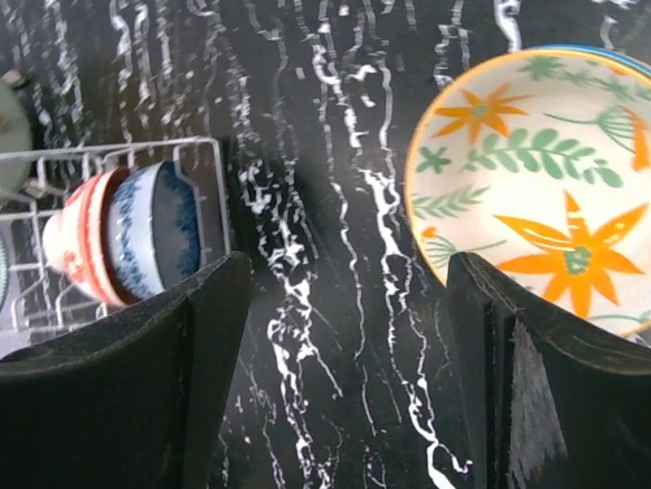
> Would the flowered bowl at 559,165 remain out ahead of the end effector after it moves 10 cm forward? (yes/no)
No
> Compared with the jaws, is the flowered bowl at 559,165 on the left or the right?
Hmm, right.
